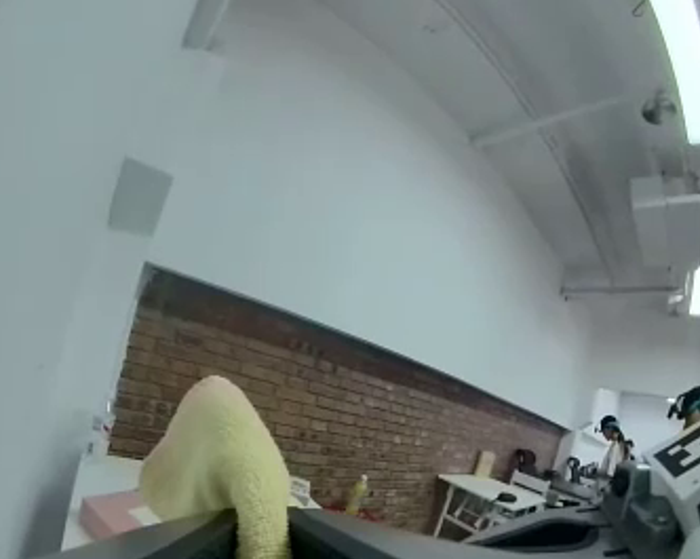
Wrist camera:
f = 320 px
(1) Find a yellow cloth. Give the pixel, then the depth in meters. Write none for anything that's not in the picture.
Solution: (214,433), 0.10 m
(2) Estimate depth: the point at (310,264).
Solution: Looks like 1.34 m.
